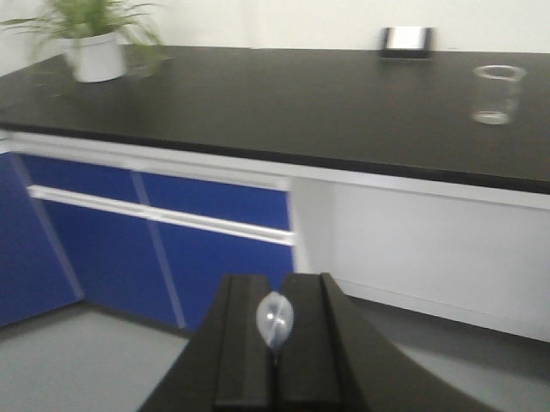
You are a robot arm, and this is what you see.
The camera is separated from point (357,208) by 121 cm.
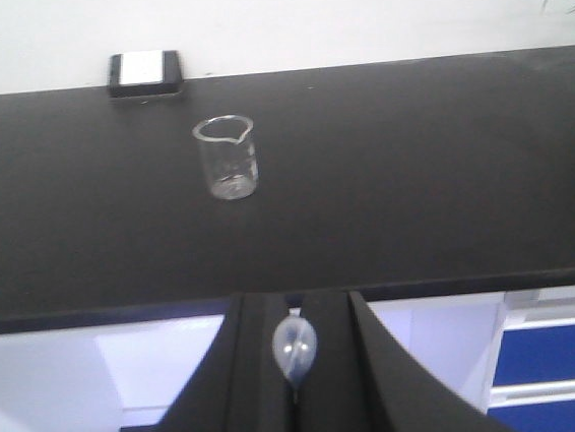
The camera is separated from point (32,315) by 54 cm.
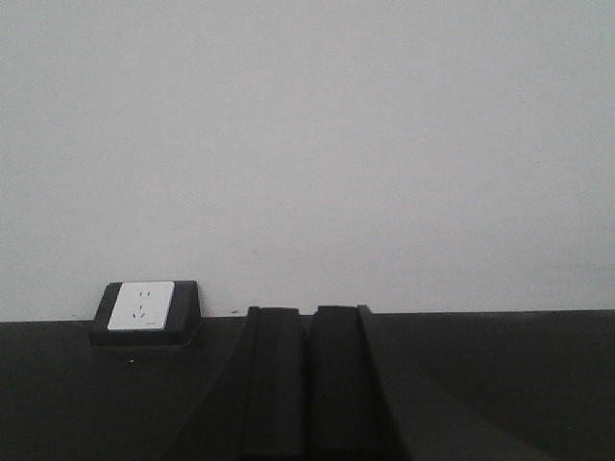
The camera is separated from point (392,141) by 73 cm.
